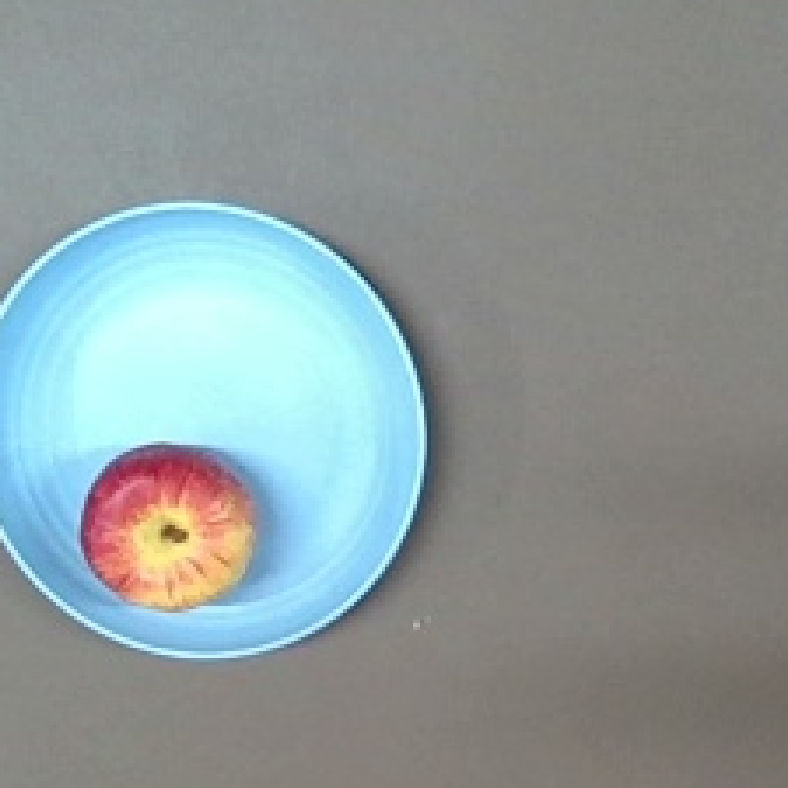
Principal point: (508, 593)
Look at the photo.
- Estimate where the apple is relative to the camera in 3D, returning x, y, z in inches with axes x right, y down, z forward.
= (-5.6, -1.0, 22.2)
